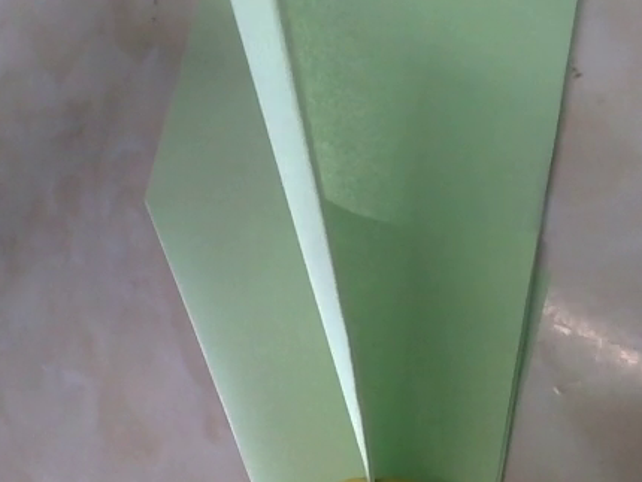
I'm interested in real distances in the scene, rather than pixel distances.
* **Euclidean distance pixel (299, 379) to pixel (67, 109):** 0.120 meters
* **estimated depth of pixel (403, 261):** 0.101 meters
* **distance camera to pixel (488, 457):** 0.085 meters
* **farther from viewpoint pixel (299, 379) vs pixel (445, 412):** pixel (299, 379)
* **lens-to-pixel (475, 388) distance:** 0.088 meters
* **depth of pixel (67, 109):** 0.183 meters
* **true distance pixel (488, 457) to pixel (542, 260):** 0.031 meters
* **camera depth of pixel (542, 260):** 0.088 meters
